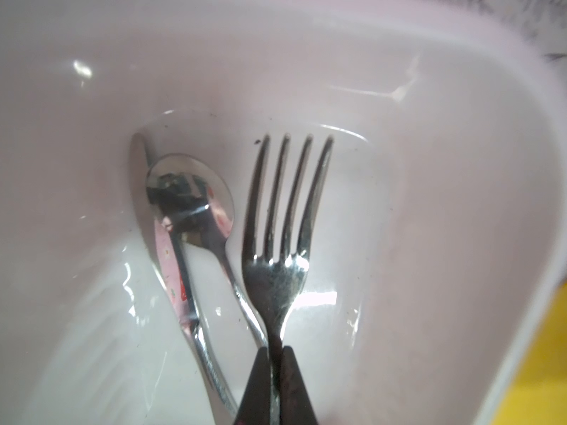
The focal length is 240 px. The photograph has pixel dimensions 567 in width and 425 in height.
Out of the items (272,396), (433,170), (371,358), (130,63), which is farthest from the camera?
(371,358)

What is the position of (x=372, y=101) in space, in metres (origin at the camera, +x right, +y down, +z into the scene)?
(0.040, -0.046, 0.110)

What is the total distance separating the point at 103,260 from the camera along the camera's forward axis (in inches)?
4.70

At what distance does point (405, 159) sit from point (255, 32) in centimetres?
8.6

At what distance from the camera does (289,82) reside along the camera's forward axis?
0.106m

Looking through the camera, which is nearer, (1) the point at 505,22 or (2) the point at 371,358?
(1) the point at 505,22

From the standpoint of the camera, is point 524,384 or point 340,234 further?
point 524,384

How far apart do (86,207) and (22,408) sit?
138mm

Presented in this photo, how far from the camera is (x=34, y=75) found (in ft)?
0.319

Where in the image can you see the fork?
(275,282)

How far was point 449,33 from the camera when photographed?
0.349 ft

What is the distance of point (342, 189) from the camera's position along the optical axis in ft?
0.397

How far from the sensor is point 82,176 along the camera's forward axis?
10.9 cm

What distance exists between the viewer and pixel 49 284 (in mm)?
120

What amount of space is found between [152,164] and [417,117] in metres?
0.124

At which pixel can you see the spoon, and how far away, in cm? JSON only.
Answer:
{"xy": [192, 198], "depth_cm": 11.0}

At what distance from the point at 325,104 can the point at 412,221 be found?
7.3 centimetres

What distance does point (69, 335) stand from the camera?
12.8 centimetres

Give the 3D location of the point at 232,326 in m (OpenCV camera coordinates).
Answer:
(-0.030, 0.063, 0.136)
